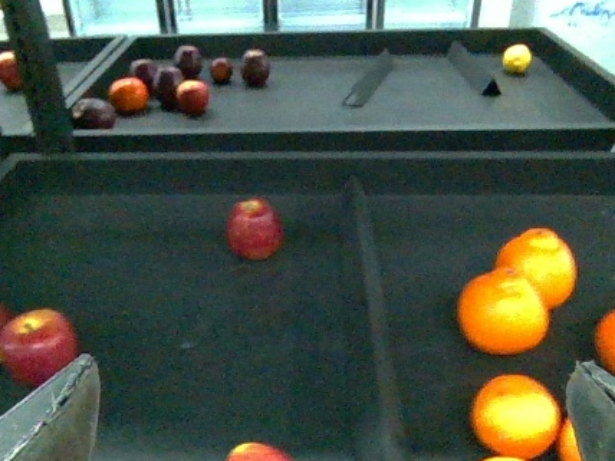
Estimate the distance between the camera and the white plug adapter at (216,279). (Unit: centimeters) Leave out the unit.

no white plug adapter visible

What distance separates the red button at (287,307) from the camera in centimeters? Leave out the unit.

no red button in this image

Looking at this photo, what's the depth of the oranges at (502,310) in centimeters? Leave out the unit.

61.1

